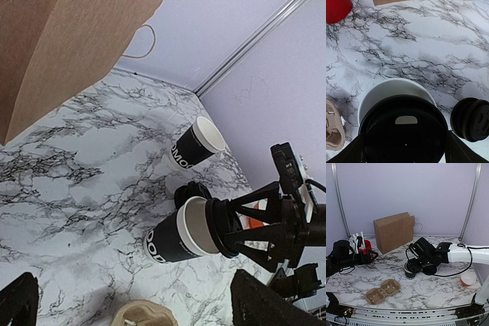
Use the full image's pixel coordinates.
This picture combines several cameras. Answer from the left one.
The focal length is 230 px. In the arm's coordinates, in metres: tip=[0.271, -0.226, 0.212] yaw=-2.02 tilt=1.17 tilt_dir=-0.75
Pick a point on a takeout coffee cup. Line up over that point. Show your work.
Takeout coffee cup: pixel (172, 241)
Where the gripper would land: (38, 298)
Offset right in the image ≈ 0.151 m
Offset up in the image ≈ 0.084 m
Image right, in the arm's axes = (cos(yaw), sin(yaw)) = (cos(-2.02), sin(-2.02)) = (-0.434, -0.901)
Image up, in the arm's axes = (-sin(yaw), cos(yaw)) = (0.901, -0.434)
Move = offset right × image right + offset up × image up = 0.151 × (-0.434, -0.901) + 0.084 × (0.901, -0.434) = (0.010, -0.173) m
New position = tip + move = (0.271, -0.226) + (0.010, -0.173) = (0.281, -0.399) m
Distance to move = √(0.010² + (-0.173)²) = 0.173 m
Lined up before moving (within 0.02 m)? 0.173 ≥ 0.02, so no
